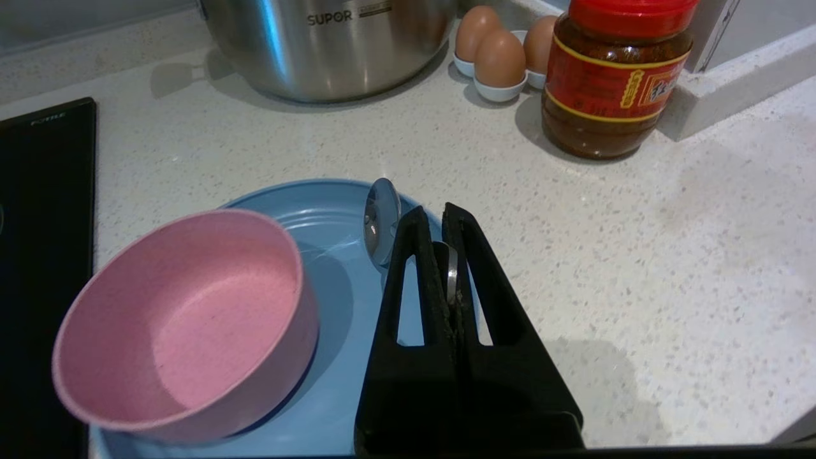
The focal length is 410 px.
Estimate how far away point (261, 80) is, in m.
0.382
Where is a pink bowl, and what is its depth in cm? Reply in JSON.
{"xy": [185, 312], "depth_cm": 24.7}
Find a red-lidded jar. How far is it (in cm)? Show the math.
Position in the image: (614, 77)
Opposite edges: (547, 65), (674, 84)
Apparent span = √((674 - 547)² + (84 - 65)²) = 128 px
Real span ≈ 8.3 cm
Distance from the camera = focal length × real span / apparent span = 410 × 8.3 / 128 = 26.6 cm
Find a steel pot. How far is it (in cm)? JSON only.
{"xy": [325, 44], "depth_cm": 33.6}
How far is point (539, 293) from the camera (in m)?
0.253
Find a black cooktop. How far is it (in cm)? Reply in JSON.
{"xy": [39, 255], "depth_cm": 29.7}
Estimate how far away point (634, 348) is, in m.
0.229
